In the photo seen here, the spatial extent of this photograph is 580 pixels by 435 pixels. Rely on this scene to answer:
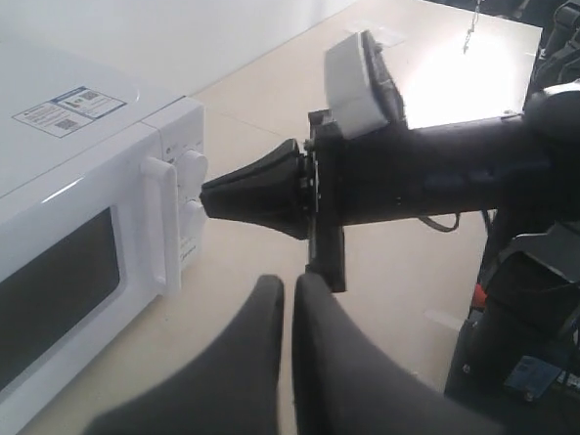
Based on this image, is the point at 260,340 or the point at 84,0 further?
the point at 84,0

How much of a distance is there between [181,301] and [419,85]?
2.840ft

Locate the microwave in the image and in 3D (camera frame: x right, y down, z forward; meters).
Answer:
[43,181], at (-0.195, -0.029, 0.387)

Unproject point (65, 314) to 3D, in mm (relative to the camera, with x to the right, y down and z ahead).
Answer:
(-199, 85, 436)

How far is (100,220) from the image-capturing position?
427 millimetres

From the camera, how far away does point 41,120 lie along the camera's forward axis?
455 mm

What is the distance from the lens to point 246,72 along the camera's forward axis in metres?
1.180

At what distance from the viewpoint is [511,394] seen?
0.555m

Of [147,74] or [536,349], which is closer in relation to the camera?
[536,349]

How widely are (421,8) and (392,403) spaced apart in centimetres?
186.8

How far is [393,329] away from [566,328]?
0.214m

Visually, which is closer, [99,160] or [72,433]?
[99,160]

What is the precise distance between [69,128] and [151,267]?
168mm

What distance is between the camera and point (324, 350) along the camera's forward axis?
0.082m

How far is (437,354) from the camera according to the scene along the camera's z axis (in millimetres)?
607

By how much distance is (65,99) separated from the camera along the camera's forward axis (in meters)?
0.489

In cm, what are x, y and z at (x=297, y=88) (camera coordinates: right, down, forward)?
(1.9, -30.8, 113.6)

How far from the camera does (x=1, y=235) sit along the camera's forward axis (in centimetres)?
34.5
